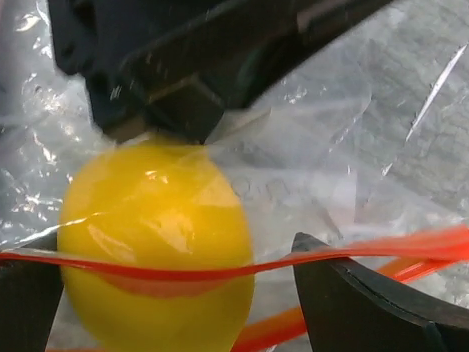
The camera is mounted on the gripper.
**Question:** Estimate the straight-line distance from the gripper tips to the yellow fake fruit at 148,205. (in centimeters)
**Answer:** 3.5 cm

